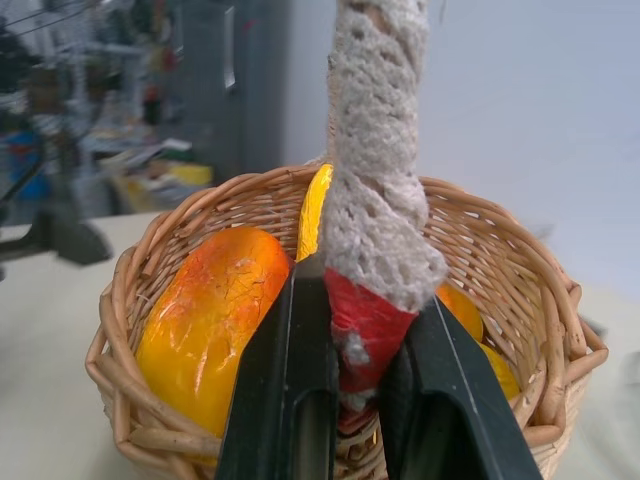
camera depth of the mango at 206,318: 14.4 centimeters
the point at 367,168 z-depth: 6.1 centimeters
the point at 288,187 vs the point at 423,312 closest: The point at 423,312
the point at 350,332 depth value: 6.1 centimeters
straight-line distance the point at 487,239 to the mango at 206,318: 16.5 centimeters
viewer distance to the point at 349,341: 6.1 centimeters
